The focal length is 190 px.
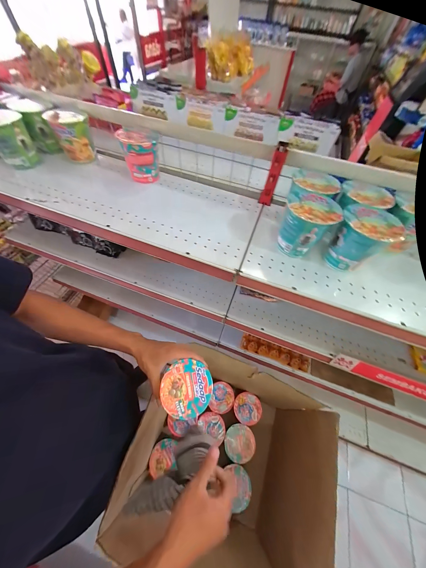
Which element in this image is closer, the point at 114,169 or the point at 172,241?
the point at 172,241

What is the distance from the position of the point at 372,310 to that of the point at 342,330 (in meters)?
0.240

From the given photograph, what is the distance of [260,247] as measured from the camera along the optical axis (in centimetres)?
45.7

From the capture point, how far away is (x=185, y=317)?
88.7cm

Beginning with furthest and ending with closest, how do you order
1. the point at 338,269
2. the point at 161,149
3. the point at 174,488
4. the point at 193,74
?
the point at 193,74, the point at 161,149, the point at 338,269, the point at 174,488

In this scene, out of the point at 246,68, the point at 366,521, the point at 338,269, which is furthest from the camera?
the point at 246,68

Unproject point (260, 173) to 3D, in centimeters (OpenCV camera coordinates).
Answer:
(13.8, -31.9, 55.3)

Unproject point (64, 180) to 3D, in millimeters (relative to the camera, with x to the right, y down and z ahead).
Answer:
(-413, -287, 530)

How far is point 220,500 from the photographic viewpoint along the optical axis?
302 mm

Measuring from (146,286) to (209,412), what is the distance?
0.521 m

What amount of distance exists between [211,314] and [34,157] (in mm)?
699

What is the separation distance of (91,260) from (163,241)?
1.332ft

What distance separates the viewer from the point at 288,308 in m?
0.645

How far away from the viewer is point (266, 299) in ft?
2.150

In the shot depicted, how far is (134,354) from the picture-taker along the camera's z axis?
1.335ft

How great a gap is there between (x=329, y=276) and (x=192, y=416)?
40.9 centimetres

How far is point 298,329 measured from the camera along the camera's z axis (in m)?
0.603

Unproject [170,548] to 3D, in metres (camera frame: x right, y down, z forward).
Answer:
(-0.057, 0.356, 0.258)

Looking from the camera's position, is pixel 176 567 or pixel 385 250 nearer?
pixel 176 567

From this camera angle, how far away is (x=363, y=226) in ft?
1.150

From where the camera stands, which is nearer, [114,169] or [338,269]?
[338,269]

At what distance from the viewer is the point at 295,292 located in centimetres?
40.1

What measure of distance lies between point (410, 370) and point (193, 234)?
2.383 ft
